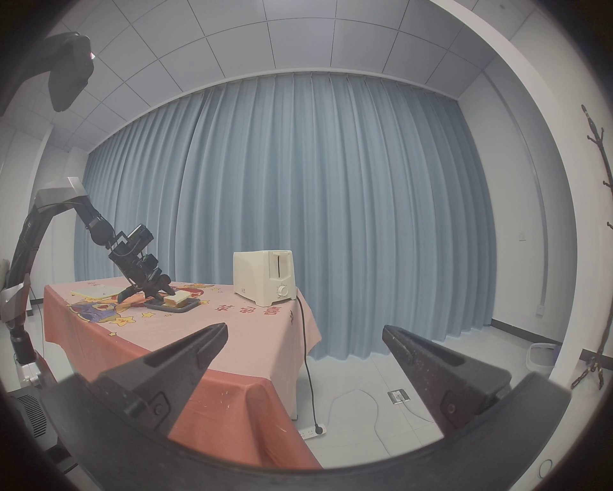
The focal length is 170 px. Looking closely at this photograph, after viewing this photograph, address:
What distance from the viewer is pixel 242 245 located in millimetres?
1253

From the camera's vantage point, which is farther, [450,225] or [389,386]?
[450,225]

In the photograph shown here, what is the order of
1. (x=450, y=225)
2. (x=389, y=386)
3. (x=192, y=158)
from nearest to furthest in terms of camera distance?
1. (x=389, y=386)
2. (x=450, y=225)
3. (x=192, y=158)

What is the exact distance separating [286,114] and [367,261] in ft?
4.99

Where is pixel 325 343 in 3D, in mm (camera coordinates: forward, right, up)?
(1234, 168, -798)

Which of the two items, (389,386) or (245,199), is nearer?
(389,386)

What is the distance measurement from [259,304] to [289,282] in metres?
0.11

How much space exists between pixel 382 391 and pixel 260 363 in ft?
3.71

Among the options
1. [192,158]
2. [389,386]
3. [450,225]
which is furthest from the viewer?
[192,158]

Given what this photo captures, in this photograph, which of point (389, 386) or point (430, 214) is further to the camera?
point (430, 214)

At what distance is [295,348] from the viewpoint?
1.161ft

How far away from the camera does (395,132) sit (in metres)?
1.28

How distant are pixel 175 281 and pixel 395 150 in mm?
2314

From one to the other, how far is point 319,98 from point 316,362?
2.43m

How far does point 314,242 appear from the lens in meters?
1.26

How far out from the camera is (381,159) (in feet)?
4.17

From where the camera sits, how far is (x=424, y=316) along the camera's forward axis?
1194 mm

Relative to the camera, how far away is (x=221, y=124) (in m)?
1.34

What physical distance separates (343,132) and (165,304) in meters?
1.67

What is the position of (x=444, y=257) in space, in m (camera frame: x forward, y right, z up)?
(1.201, 1.220, -0.105)

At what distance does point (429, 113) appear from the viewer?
1.26m

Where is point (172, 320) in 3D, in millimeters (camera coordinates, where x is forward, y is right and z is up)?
(305, -309, -175)

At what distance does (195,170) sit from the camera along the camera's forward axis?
131.6 cm
